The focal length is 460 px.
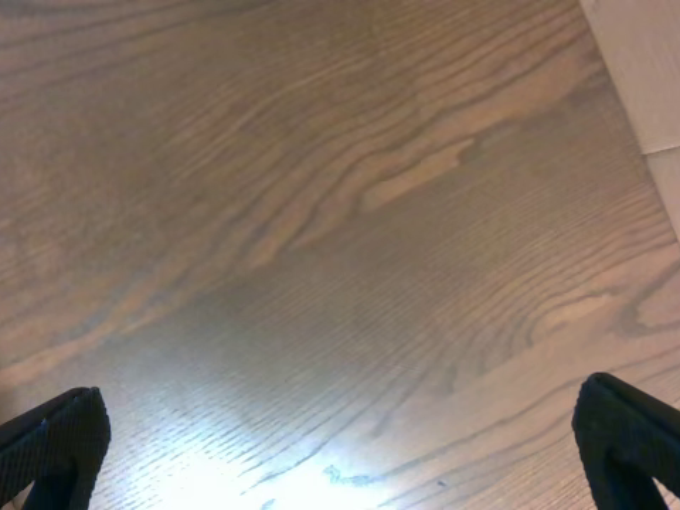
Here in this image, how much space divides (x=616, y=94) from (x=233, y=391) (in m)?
0.445

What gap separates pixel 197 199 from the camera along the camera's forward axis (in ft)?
1.207

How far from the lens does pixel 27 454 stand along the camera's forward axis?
7.0cm

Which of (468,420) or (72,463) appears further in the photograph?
(468,420)

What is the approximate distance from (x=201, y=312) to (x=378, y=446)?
0.192 m

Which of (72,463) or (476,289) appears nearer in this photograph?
(72,463)

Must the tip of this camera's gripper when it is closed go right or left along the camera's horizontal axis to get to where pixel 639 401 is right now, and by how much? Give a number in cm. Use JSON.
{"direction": "right", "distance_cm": 5.5}

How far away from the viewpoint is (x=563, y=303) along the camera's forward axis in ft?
1.424

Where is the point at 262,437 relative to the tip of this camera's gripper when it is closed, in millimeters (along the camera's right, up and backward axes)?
(-62, -118, -288)

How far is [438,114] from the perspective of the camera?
0.406m

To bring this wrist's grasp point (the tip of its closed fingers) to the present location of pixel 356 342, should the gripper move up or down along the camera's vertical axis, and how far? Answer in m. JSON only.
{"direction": "down", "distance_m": 0.040}

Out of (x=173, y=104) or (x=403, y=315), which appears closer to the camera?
(x=173, y=104)

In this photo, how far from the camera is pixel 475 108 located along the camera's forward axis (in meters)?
0.413

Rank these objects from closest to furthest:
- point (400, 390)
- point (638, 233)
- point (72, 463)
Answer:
point (72, 463) < point (400, 390) < point (638, 233)

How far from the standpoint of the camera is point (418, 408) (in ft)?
1.341

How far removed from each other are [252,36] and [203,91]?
6.2 centimetres

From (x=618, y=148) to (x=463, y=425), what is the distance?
29.9 centimetres

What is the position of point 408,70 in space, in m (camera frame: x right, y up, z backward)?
(0.059, 0.161, -0.400)

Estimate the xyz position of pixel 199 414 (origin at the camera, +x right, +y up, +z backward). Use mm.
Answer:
(-116, -131, -372)

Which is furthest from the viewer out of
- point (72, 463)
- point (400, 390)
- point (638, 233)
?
point (638, 233)

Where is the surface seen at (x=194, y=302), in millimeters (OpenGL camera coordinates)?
(-118, -39, -370)

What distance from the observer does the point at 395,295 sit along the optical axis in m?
0.402

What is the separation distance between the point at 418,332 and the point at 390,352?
0.031 meters

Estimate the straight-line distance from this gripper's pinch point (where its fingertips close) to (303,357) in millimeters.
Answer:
299

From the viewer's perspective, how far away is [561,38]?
1.403 ft

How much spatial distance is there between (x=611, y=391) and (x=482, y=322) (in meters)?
0.344

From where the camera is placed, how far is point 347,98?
0.390 meters
